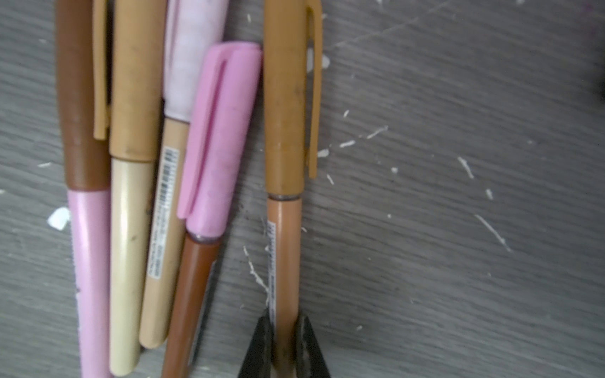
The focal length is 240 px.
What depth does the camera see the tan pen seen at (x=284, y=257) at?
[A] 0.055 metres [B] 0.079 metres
[B]
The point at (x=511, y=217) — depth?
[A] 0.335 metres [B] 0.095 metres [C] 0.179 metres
[B]
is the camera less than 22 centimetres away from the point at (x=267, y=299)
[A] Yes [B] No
[A]
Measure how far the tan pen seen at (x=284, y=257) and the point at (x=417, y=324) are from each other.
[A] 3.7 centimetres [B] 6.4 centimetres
[B]
